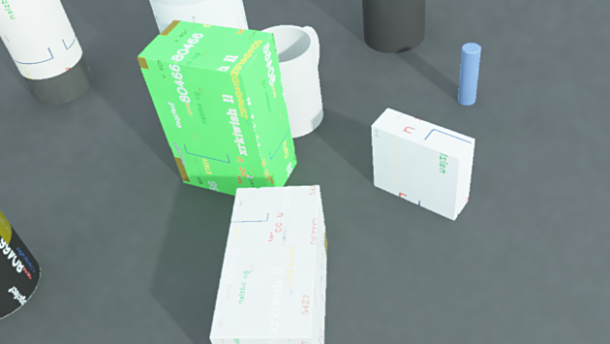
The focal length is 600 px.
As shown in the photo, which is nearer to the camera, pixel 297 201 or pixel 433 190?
pixel 297 201

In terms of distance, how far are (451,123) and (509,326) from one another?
23.2 centimetres

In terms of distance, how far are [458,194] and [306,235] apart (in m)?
0.150

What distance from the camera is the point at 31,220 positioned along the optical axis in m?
0.592

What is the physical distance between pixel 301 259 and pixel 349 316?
0.081m

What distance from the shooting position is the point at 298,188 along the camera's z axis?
1.563ft

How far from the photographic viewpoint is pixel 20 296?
1.676 feet

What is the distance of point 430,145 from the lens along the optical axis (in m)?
0.491

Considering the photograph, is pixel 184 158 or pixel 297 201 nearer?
pixel 297 201

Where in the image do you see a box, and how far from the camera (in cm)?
(422, 162), 50.7 cm

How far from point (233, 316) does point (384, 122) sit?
0.705 ft

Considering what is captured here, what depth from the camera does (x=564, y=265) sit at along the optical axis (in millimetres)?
489

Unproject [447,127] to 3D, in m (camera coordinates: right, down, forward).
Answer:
(0.146, -0.046, 0.616)

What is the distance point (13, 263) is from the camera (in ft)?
1.625

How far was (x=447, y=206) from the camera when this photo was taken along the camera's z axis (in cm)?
52.5

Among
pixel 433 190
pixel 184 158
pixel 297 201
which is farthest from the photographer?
pixel 184 158

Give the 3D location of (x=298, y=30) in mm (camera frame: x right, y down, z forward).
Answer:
(-6, -144, 607)

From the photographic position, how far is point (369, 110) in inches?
25.53

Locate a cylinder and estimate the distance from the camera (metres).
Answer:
[469,74], 0.606 metres
